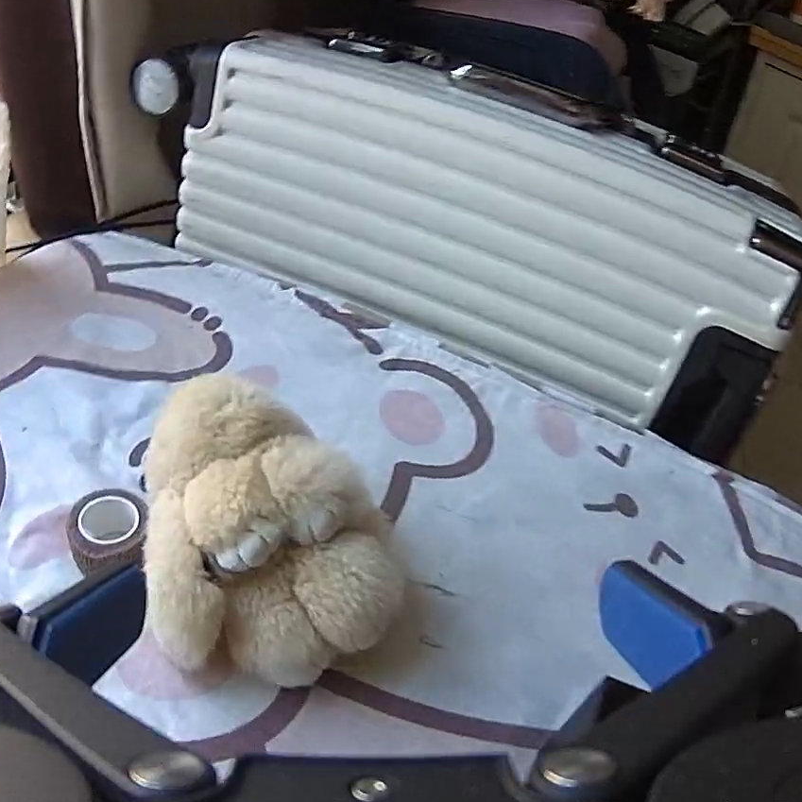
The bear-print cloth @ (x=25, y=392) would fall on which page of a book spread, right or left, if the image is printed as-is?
left
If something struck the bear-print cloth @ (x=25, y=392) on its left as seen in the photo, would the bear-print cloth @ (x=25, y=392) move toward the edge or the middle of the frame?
the middle
